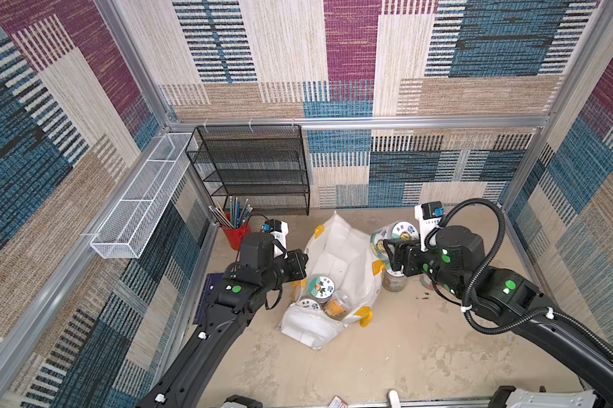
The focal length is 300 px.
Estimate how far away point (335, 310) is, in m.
0.860
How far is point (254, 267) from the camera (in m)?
0.567
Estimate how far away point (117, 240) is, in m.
0.699
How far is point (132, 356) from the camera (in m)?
0.796
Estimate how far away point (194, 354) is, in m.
0.452
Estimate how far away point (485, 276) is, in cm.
51.0
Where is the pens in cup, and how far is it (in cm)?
(233, 217), 106.4 cm
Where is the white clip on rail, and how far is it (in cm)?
(395, 406), 76.0 cm
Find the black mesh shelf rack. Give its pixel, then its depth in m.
(262, 169), 1.115 m
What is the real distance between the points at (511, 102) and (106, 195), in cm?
114.1
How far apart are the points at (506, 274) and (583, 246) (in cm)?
55.5
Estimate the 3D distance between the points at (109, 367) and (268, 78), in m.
0.845
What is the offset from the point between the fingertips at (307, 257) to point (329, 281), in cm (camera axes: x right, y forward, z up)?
4.8, 14.2, -8.0
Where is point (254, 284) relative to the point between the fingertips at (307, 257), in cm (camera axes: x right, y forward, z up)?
-7.3, -20.3, -3.8
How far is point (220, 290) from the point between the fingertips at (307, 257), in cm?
27.6
